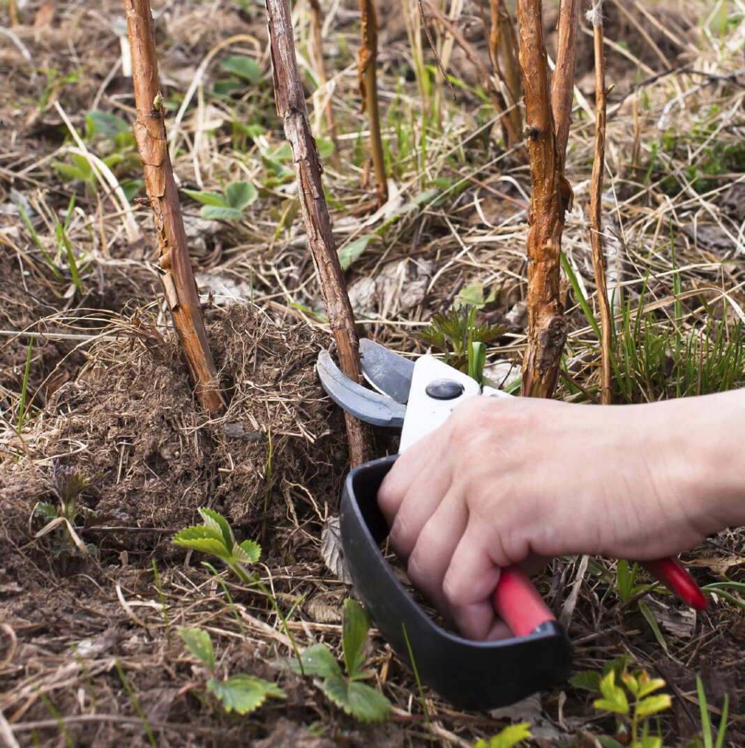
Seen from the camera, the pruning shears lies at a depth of 20.1 inches.
